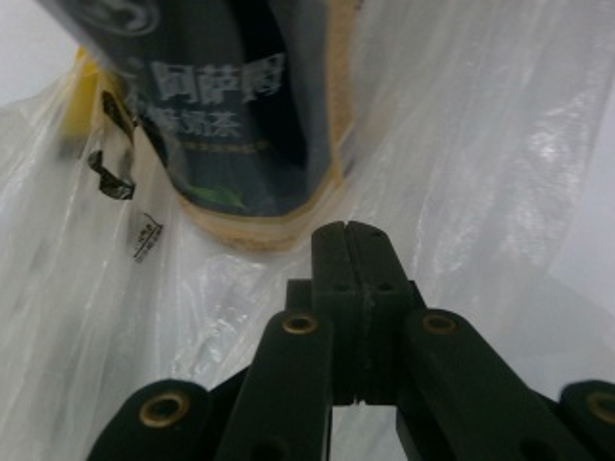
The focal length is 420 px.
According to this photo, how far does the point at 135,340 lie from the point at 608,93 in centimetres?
20.0

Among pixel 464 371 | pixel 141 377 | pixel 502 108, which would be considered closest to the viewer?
pixel 464 371

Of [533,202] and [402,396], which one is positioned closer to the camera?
[402,396]

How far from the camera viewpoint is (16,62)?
6.77 inches

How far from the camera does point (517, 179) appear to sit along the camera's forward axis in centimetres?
15.2

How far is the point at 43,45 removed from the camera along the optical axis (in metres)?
0.175

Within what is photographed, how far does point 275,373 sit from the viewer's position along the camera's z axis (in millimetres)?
60

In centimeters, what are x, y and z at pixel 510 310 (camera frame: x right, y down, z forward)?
(6.8, 2.7, 14.1)

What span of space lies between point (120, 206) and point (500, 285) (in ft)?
0.429

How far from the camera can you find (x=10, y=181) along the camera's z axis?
15.2cm

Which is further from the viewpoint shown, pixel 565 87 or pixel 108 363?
pixel 565 87

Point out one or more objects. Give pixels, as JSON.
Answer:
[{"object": "clear plastic bag", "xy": [22, 289]}]

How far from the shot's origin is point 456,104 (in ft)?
0.547

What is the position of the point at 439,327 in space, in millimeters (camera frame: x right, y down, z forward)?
(22, 16, 70)

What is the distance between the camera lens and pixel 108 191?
0.449ft

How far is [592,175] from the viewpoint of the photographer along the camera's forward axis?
6.19 inches

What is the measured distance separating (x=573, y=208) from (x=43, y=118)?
0.205 m
